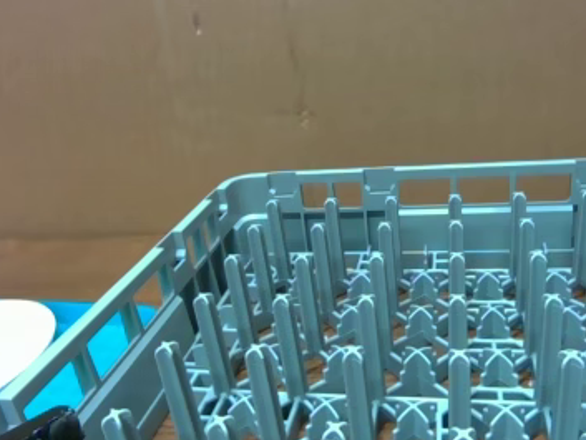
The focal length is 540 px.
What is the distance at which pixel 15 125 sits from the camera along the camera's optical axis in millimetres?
693

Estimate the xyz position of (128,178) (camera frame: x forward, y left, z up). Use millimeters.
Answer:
(681, 199, 50)

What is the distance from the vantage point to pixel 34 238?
754mm

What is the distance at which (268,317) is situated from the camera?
0.455 metres

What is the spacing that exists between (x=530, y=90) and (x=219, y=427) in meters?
0.453

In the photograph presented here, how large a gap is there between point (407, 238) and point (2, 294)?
0.442 meters

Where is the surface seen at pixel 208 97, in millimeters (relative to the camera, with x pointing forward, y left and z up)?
(612, 92, 136)

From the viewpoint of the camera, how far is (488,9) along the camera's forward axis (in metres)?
0.506

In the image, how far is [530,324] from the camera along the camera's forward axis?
1.203 ft

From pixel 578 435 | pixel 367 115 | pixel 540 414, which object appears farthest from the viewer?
pixel 367 115

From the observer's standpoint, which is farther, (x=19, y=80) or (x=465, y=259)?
(x=19, y=80)

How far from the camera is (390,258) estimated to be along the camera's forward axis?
47.1 cm

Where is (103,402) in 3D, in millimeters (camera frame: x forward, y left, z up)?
(317, 109, -106)

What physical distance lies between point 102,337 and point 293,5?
36.7 centimetres

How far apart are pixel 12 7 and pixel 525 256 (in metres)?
0.604

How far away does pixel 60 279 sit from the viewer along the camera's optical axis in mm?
624

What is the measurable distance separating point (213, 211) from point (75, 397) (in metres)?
0.181

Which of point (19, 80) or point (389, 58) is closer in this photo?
point (389, 58)

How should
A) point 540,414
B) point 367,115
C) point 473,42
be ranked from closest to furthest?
point 540,414 → point 473,42 → point 367,115

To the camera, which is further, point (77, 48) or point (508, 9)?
point (77, 48)

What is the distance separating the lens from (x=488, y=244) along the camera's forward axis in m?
0.470

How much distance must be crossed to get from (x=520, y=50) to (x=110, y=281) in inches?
19.17

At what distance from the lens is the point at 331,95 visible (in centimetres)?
57.7
